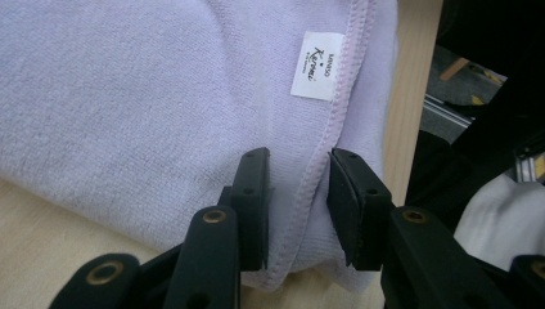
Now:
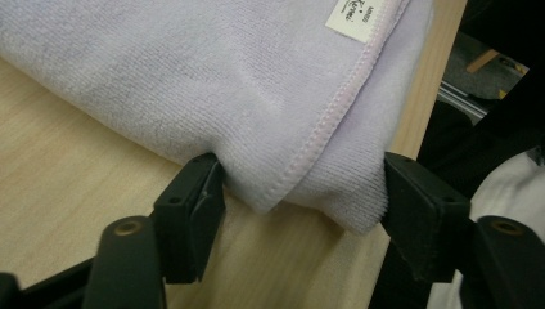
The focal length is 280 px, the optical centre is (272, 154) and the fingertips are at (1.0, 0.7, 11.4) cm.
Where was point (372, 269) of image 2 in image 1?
out of view
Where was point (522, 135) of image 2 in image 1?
[498, 157]
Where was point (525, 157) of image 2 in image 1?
[503, 178]
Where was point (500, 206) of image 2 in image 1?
[484, 234]
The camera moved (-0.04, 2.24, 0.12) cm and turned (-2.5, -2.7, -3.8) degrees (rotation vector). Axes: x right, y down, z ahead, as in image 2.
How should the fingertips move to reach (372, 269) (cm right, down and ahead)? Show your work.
Same point in image 1: out of view, so can't triangulate
Depth ≈ 12.6 cm
Right of the camera = (x - centre x) × depth / focal length = (372 - 272) × 12.6 / 280 = 4.5 cm
Down from the camera = (y - centre y) × depth / focal length = (269 - 154) × 12.6 / 280 = 5.2 cm
Offset = (right, down, depth) - fingertips = (4.5, 5.2, 12.6) - (1.0, 0.7, 11.4) = (3.5, 4.5, 1.2) cm
Would closing now pinch that exact spot? no
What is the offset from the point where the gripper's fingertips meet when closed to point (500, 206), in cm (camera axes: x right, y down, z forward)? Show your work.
Same point in image 1: (484, 234)
Lens distortion: small
With the camera's turn undone = (484, 234) rotated by (2.5, 2.7, 3.8) degrees = (497, 238)
Shift in y = 238 - 206 = 32 px
Pixels from centre = 238 - 154 = 84 px
Depth = (focal length × move down - pixels from centre × move ahead) / shift = (280 × 2.24 - 84 × 0.12) / 32 = (627.2 - 10.08) / 32 = 617.12 / 32 = 19.3 cm
Right of the camera ≈ 15.9 cm
Down from the camera ≈ 3.6 cm
Offset = (right, down, depth) - fingertips = (15.9, 3.6, 19.3) - (1.0, 0.7, 11.4) = (14.9, 2.9, 7.9) cm
Would closing now pinch that exact spot? no
